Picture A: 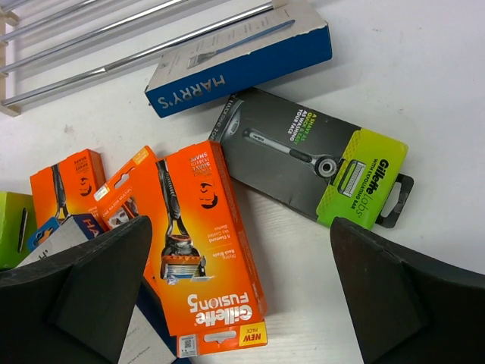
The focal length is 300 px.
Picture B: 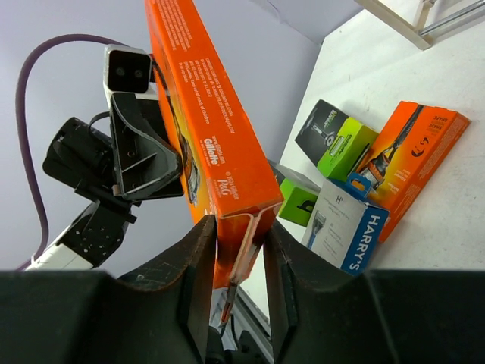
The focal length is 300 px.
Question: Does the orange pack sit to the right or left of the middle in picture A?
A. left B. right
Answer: A

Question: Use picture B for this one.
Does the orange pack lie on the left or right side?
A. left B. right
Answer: B

